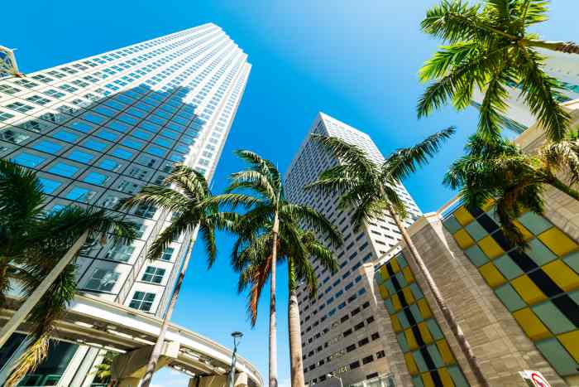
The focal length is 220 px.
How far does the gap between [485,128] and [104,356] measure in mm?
35625

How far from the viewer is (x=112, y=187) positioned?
31.8 metres

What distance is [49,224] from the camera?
7375 mm

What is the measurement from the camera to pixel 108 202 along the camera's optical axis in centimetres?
3005

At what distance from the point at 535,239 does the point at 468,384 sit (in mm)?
12779

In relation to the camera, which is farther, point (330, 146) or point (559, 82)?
point (330, 146)

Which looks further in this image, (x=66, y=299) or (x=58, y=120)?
(x=58, y=120)

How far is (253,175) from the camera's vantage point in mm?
11141

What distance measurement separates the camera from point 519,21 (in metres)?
6.12

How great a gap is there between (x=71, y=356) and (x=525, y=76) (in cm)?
3611

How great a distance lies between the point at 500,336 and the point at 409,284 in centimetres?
914

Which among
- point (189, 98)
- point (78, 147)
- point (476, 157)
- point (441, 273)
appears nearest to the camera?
point (476, 157)

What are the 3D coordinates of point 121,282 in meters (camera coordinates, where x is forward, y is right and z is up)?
(25.41, -19.46, -10.23)

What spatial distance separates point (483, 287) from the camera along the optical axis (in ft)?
60.0

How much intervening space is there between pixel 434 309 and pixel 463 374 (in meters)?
4.91

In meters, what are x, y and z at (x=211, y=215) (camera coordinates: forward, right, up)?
(13.14, -4.67, -1.34)

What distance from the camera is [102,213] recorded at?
8.72 meters

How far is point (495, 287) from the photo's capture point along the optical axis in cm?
1762

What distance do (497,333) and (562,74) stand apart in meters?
47.5

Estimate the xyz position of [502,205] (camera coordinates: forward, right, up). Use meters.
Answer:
(8.49, 8.23, -0.48)

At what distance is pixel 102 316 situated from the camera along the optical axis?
35.8ft

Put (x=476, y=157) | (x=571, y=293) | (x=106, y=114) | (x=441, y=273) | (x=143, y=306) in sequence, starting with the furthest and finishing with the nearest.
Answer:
(x=106, y=114), (x=143, y=306), (x=441, y=273), (x=571, y=293), (x=476, y=157)

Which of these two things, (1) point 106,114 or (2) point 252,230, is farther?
(1) point 106,114
